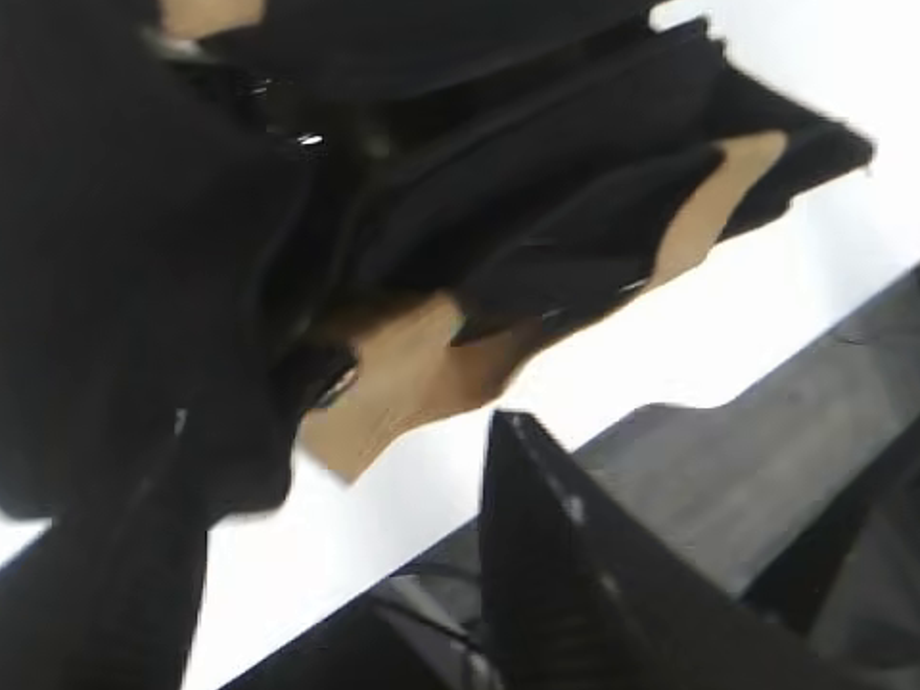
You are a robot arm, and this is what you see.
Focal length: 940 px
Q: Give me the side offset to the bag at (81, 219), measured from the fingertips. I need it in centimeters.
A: left by 6.0 cm
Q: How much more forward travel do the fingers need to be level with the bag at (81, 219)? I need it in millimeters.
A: 104 mm
